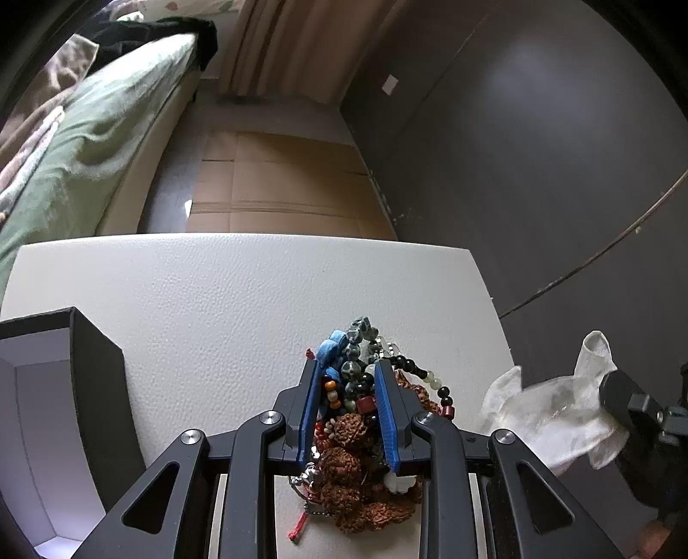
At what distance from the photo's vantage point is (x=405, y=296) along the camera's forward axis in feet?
0.640

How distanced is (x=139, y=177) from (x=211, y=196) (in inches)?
11.65

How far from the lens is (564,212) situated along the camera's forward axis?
0.386 metres

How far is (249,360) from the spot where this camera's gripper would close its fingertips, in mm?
52

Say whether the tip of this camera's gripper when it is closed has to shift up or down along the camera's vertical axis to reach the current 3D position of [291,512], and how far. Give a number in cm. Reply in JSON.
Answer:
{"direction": "down", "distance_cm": 7.7}

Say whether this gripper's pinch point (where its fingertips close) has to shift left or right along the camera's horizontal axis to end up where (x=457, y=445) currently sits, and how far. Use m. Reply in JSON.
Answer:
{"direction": "right", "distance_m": 0.032}

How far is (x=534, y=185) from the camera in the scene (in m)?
0.441

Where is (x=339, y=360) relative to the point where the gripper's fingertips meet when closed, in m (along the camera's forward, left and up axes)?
(0.002, 0.003, 0.004)

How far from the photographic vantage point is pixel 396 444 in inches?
2.80

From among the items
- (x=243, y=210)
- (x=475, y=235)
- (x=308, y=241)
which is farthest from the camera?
(x=243, y=210)

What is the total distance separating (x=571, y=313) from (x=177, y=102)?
122.6cm

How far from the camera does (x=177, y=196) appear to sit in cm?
64.5

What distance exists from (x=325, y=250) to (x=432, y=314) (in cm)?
9.5

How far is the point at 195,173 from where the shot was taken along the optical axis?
0.704m

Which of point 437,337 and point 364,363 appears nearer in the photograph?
point 364,363

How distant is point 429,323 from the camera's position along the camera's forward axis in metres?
0.193

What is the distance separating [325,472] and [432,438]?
59mm

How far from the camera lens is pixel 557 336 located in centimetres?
42.0

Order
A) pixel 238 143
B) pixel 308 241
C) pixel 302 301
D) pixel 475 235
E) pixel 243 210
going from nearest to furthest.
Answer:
1. pixel 302 301
2. pixel 308 241
3. pixel 475 235
4. pixel 243 210
5. pixel 238 143

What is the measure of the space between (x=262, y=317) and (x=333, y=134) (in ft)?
4.043

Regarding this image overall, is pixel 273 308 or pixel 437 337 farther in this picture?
pixel 437 337

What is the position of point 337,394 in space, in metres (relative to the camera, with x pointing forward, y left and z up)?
(0.120, 0.004, -0.046)

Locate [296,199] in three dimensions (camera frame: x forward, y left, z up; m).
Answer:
(0.808, 0.161, 0.323)

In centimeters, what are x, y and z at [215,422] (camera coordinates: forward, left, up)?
(11.2, 6.6, -6.3)

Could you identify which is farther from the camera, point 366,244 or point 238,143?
point 238,143

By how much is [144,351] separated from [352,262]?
0.149 meters

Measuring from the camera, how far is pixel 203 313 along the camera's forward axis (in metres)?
0.134
